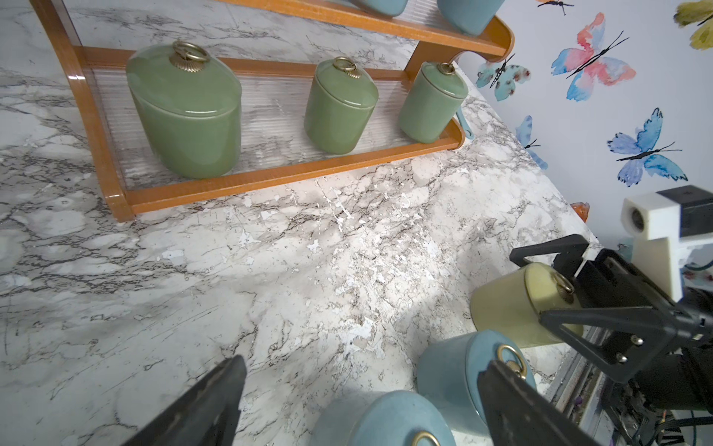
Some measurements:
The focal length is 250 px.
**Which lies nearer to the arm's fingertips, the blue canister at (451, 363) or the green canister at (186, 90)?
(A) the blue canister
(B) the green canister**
(A) the blue canister

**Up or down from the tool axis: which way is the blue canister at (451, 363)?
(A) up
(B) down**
(B) down

